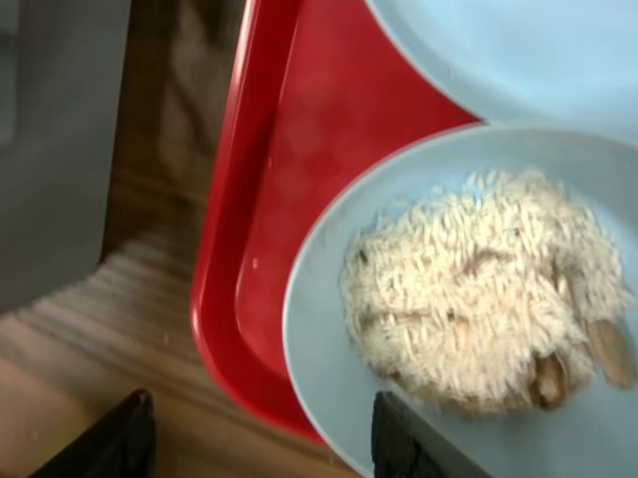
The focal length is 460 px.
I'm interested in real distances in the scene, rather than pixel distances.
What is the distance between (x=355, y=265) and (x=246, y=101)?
7.2 cm

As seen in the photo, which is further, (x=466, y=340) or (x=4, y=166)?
(x=466, y=340)

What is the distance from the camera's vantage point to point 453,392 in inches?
6.74

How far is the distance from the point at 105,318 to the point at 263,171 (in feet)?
0.346

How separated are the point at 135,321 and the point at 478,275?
0.478ft

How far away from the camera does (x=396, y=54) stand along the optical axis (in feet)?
0.516

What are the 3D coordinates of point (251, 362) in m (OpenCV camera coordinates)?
(-0.029, 0.053, 0.193)

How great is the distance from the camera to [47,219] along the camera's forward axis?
153 mm

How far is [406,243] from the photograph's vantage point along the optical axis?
0.169m

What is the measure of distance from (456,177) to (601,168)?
0.129 ft

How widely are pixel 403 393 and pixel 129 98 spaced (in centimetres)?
15.6

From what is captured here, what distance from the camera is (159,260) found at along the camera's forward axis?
0.192 metres

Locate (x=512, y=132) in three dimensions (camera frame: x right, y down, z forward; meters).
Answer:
(0.054, -0.030, 0.136)

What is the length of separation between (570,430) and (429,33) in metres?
0.138

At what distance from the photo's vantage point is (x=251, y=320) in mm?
191

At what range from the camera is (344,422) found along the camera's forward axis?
0.155 meters

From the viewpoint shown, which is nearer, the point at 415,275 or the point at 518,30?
the point at 518,30

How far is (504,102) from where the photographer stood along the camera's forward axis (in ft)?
0.482

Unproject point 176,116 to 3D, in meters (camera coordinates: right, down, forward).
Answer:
(-0.056, -0.048, 0.174)

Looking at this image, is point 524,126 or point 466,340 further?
point 466,340

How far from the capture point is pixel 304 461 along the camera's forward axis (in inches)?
8.24
